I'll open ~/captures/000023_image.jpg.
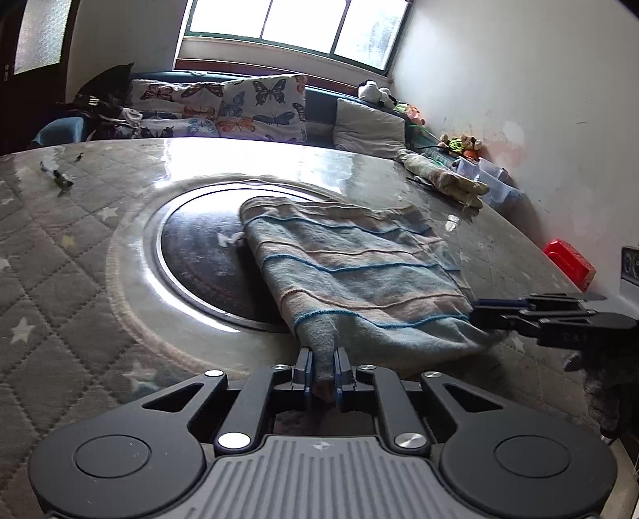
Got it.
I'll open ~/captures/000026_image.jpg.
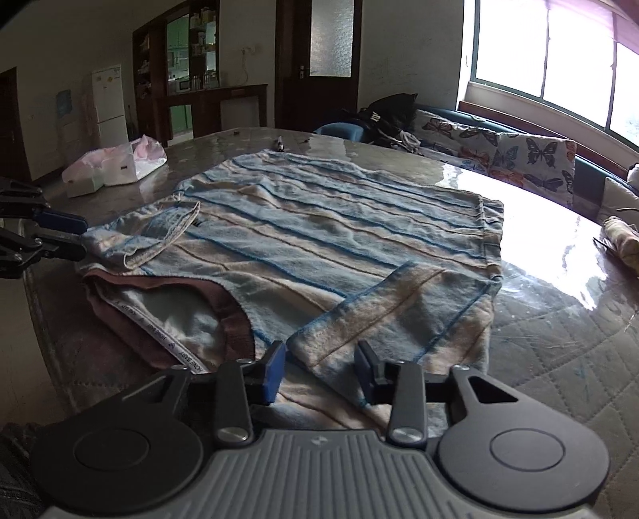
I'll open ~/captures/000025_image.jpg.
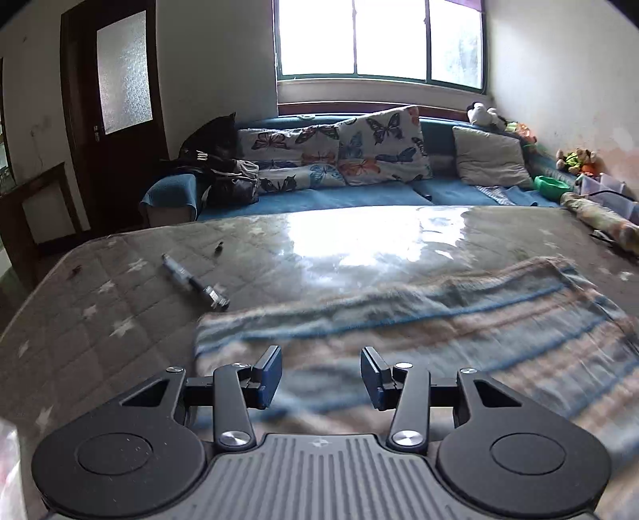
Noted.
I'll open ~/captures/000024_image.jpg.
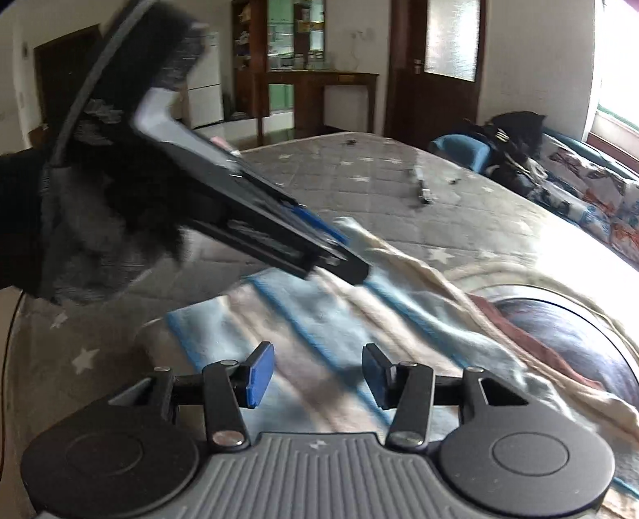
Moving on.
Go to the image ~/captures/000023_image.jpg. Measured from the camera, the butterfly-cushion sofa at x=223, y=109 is 161.9 cm away.
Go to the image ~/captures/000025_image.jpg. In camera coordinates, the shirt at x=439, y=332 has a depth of 22.6 cm.
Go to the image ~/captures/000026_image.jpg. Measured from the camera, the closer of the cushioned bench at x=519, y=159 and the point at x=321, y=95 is the cushioned bench at x=519, y=159.
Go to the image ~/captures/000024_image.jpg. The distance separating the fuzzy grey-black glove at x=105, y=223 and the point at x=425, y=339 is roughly 19.7 cm.
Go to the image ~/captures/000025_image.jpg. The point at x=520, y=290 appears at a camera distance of 26.4 cm.
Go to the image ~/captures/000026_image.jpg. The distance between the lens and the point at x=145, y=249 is 24.3 cm.
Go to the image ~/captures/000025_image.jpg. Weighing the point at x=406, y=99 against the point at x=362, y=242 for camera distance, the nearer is the point at x=362, y=242.
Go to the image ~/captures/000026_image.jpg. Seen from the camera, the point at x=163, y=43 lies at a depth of 306.1 cm.
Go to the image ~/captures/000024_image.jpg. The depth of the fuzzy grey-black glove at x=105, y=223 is 11.7 cm.
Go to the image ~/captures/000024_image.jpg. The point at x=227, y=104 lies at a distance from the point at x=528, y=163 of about 449.4 cm.
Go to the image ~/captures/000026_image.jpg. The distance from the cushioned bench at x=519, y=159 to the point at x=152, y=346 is 199.0 cm.
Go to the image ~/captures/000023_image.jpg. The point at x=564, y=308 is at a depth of 20.8 cm.
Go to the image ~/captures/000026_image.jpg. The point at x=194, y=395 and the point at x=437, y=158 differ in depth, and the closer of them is the point at x=194, y=395.
